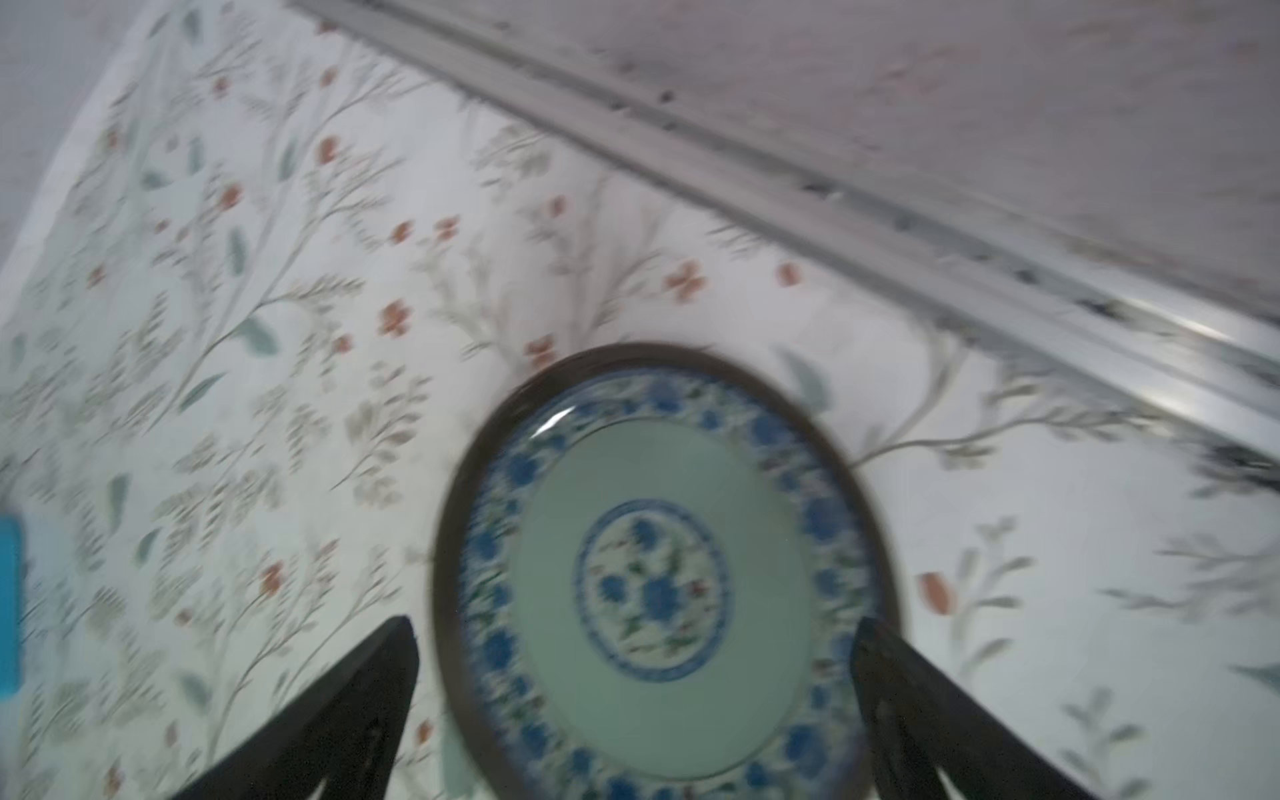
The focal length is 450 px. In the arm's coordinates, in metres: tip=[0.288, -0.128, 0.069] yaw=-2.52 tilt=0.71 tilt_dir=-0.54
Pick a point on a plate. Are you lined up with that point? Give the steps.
Plate: at (658, 588)
Spot straight below the gripper: (694, 587)
Error right in the picture ≈ -0.012 m
Error up in the picture ≈ -0.001 m
Picture right, in the arm's axes = (cos(yaw), sin(yaw)) = (cos(-2.52), sin(-2.52)) = (-0.813, -0.582)
Picture up, in the arm's axes = (-sin(yaw), cos(yaw)) = (0.582, -0.813)
Move = error right · picture right + error up · picture up = -0.012 · (-0.813, -0.582) + (-0.001) · (0.582, -0.813) = (0.009, 0.008) m
Goal = tip + move = (0.288, -0.128) + (0.009, 0.008) = (0.297, -0.120) m
Length of the move = √(0.009² + 0.008²) = 0.012 m
Lined up (within 0.02 m)? 0.012 < 0.02, so yes
